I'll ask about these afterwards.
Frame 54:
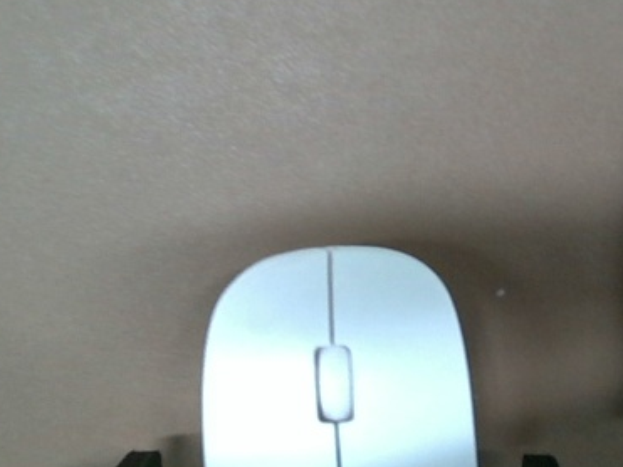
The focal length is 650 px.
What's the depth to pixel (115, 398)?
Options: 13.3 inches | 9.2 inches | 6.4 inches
6.4 inches
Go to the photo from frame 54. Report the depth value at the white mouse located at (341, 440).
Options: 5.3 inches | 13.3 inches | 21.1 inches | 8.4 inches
5.3 inches
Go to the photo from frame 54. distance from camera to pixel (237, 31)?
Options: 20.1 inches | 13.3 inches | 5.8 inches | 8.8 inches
5.8 inches
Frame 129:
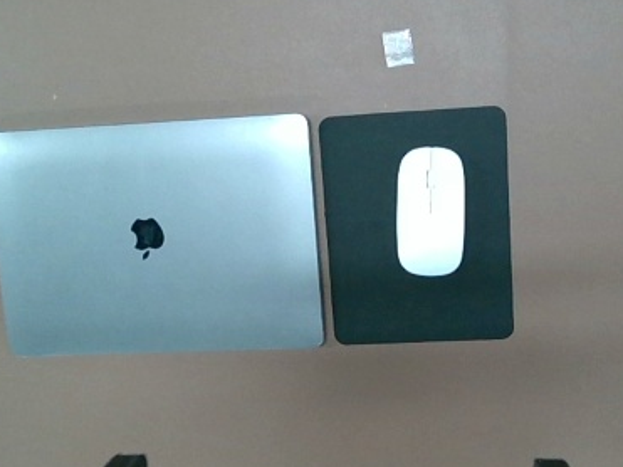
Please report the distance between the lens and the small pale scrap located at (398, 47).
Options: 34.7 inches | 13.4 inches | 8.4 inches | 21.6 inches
21.6 inches
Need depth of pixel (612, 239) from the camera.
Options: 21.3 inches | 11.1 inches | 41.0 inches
21.3 inches
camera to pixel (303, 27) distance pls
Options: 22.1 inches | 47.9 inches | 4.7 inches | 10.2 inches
22.1 inches
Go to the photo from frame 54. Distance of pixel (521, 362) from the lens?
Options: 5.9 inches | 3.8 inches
5.9 inches
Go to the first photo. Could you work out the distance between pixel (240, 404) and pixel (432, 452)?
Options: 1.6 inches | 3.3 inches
1.6 inches
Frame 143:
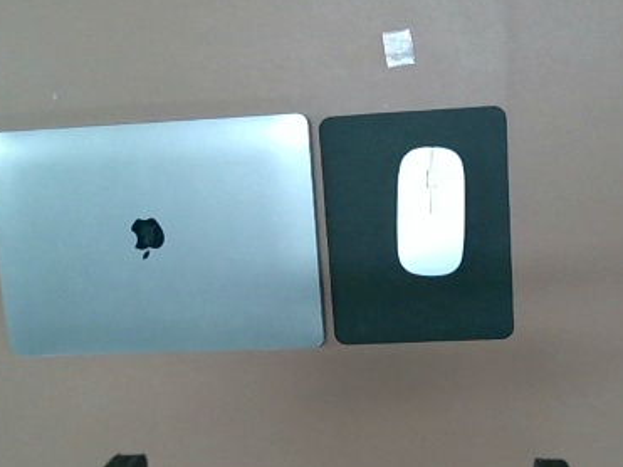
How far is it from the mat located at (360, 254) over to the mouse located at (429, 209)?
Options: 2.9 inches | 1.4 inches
2.9 inches
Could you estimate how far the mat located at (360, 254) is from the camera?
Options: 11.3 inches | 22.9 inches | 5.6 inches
22.9 inches
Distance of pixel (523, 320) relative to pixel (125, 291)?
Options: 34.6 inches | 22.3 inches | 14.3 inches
14.3 inches
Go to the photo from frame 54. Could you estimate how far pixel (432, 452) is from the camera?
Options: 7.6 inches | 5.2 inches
5.2 inches
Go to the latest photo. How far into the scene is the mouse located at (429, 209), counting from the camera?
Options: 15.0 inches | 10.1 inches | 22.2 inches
22.2 inches
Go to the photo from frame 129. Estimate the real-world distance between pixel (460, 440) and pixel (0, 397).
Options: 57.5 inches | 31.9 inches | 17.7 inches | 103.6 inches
17.7 inches
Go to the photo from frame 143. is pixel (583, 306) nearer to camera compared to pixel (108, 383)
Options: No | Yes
Yes
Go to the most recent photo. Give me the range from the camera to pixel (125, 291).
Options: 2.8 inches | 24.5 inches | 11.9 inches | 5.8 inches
24.5 inches
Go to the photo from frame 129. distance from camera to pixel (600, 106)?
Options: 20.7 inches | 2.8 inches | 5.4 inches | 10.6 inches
20.7 inches
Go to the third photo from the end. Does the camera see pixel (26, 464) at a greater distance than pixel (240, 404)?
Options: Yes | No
Yes
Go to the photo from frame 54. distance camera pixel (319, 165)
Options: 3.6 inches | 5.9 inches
5.9 inches
